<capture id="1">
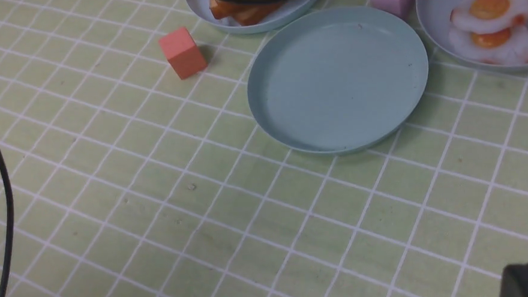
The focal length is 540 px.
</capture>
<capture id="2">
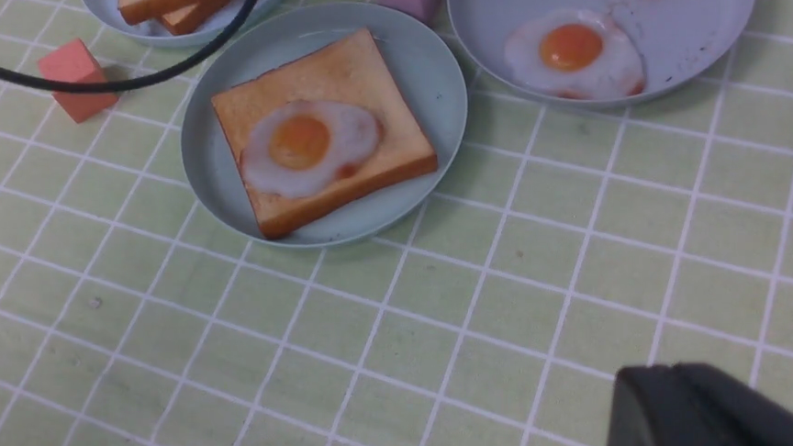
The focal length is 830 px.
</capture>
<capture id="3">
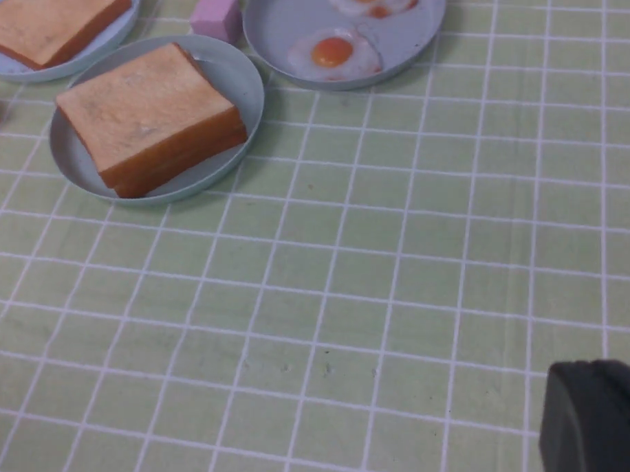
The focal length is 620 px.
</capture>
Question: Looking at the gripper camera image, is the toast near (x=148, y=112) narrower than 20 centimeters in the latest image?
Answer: Yes

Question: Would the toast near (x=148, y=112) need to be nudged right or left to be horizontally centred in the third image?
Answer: Right

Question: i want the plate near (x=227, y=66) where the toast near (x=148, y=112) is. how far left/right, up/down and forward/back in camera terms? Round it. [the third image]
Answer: 5 centimeters to the left; 6 centimeters down; 7 centimeters back

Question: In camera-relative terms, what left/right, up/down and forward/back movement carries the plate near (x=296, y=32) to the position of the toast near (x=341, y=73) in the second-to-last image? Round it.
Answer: 3 centimeters to the right; 4 centimeters down; 4 centimeters back

